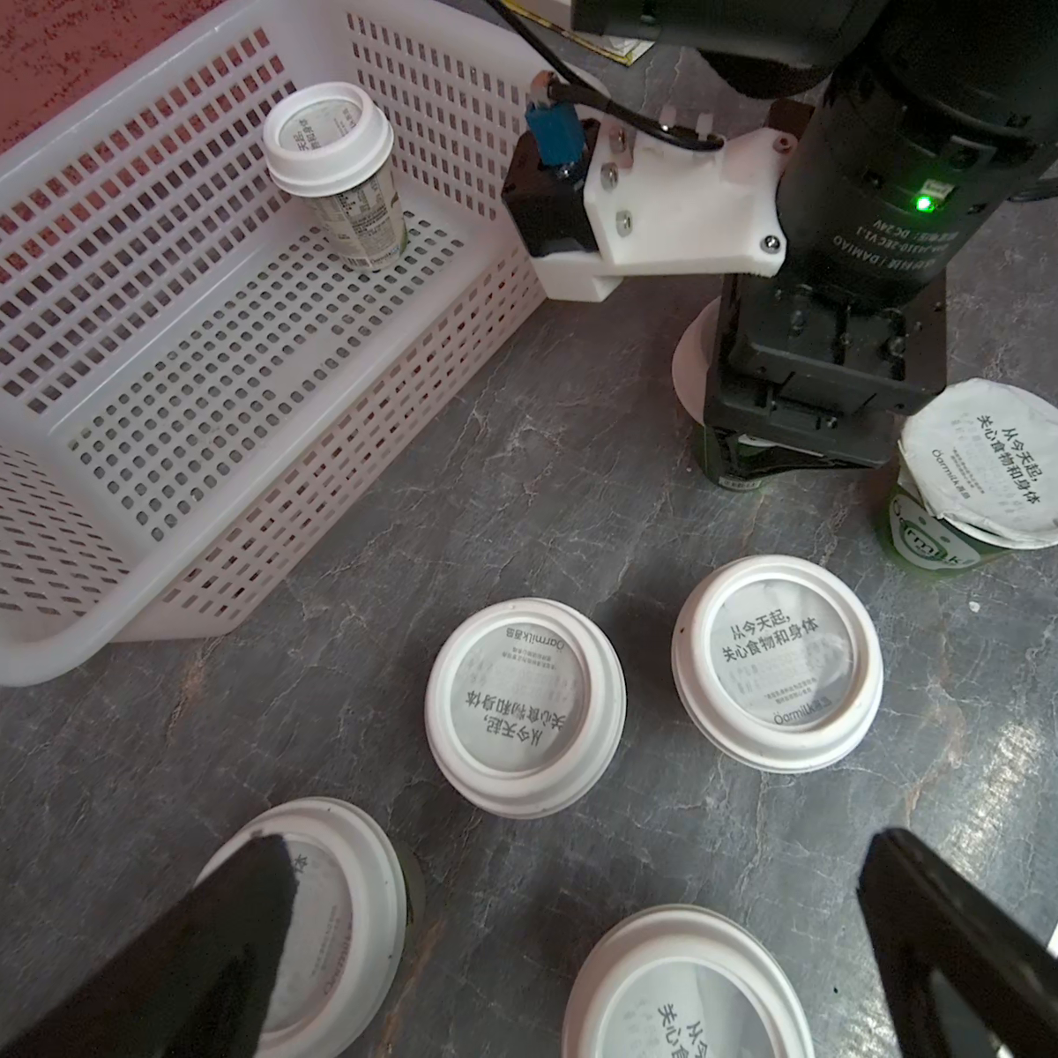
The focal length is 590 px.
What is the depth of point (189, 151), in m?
0.361
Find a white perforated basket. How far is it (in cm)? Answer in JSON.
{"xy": [99, 391], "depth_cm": 37.2}
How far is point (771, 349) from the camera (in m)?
0.180
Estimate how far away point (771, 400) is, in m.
0.197
